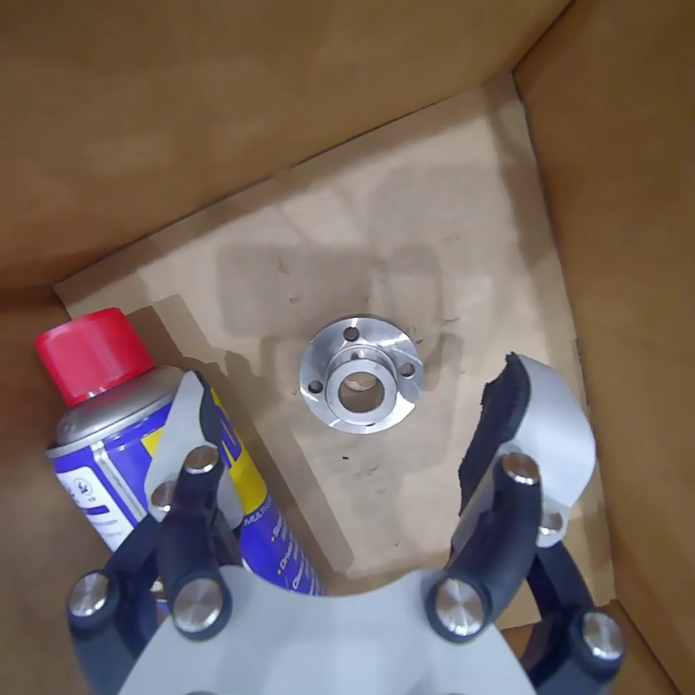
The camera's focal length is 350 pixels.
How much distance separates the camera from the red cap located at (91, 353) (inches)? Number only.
4.7
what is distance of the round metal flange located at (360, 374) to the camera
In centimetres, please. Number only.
15.9
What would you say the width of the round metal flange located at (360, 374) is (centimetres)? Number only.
5.4
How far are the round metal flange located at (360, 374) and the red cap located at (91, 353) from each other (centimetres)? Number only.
10.3
